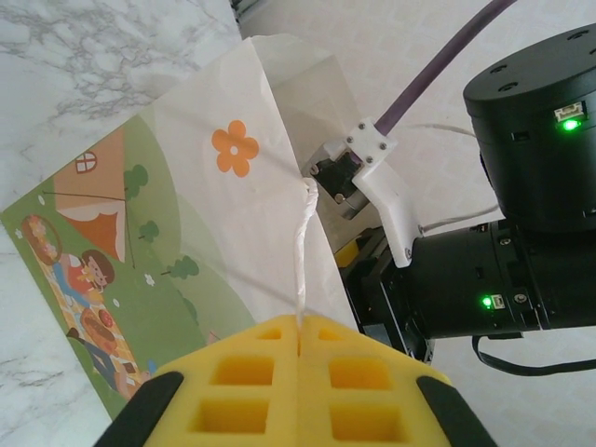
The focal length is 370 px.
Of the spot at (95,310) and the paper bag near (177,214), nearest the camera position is the paper bag near (177,214).
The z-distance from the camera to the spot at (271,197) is eighteen centimetres.
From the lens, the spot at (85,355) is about thirty centimetres away.
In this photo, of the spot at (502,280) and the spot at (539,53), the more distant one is the spot at (502,280).
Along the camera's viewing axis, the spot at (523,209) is fifteen centimetres out.
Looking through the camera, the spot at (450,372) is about sixty-six centimetres away.
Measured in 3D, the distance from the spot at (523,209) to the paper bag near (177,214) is seventeen centimetres.
